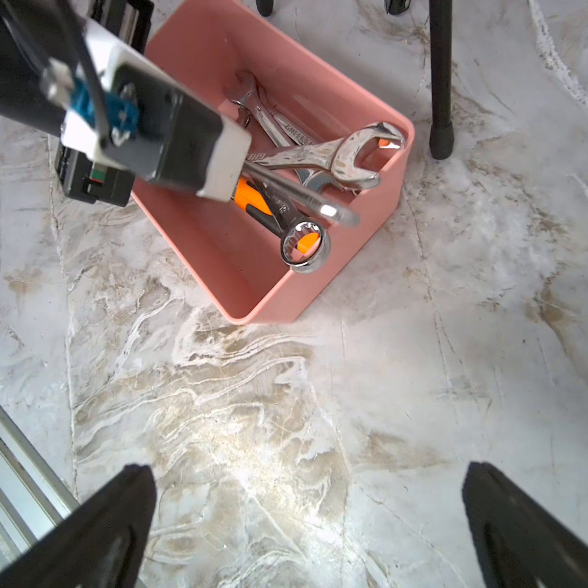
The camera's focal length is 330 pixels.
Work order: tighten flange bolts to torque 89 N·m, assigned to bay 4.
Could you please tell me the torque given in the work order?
The torque given is 89 N·m.

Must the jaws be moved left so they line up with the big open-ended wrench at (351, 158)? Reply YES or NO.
NO

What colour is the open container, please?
Pink

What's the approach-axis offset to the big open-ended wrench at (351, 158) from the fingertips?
148 mm more.

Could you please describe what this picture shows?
An open bin holding metal wrenches and other tools sits on a marble-patterned floor, with part of a mechanical device reaching over it.

